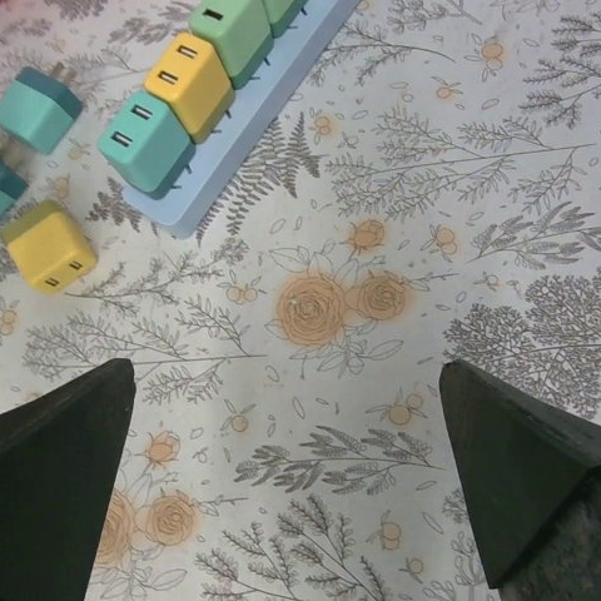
Operator: Looking at this shot, is the yellow plug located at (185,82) on the right side of the fingertips? Return JSON.
Robot: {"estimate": false}
Operator: What camera-frame translation would place the yellow plug located at (185,82) exactly where the light blue power strip located at (179,209) is (left/right, up/down, forward/back)? Report lengths in centimeters. Use signs: + is right and down and forward. Return JSON.
Robot: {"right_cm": -1, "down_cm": 6, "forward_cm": 3}
